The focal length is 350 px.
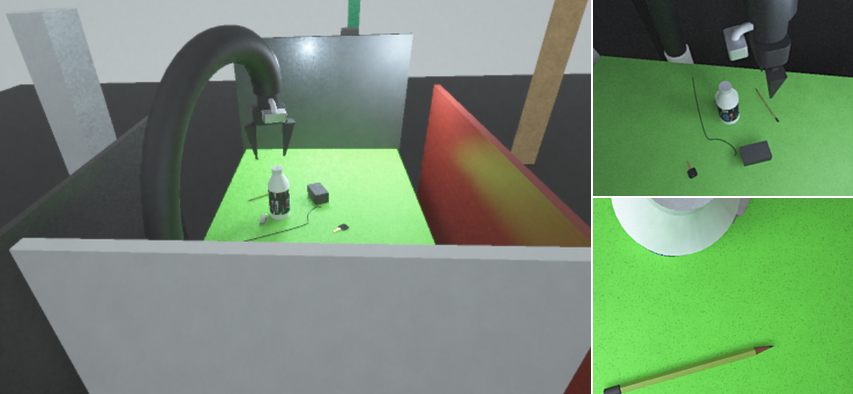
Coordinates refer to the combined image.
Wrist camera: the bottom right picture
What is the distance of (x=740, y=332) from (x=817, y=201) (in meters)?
0.112

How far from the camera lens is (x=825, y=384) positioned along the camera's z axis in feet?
0.946

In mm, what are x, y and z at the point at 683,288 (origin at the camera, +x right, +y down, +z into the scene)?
(-29, -6, 261)

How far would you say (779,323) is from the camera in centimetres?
27.7

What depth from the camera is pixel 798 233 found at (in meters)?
0.272

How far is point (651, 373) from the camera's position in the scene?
264 mm

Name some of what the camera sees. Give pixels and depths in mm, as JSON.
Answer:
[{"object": "pencil", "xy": [683, 371], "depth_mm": 261}]

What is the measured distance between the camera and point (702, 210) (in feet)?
0.442

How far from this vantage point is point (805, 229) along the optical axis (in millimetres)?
273

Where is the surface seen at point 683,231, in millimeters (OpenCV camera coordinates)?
(-16, -26, 142)

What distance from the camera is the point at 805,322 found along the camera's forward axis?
280mm

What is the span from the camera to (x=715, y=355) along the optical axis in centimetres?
27.1
